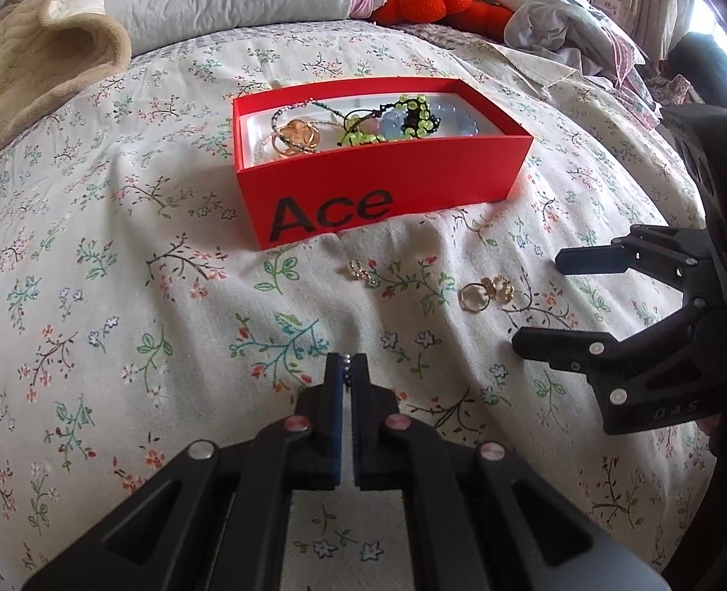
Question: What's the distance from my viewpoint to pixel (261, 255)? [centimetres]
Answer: 16.6

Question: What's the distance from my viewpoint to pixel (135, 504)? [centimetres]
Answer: 4.0

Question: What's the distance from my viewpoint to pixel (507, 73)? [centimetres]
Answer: 40.0

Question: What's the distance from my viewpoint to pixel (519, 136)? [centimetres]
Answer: 15.2

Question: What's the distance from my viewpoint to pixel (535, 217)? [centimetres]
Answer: 19.4

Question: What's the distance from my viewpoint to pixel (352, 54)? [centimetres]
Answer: 33.9

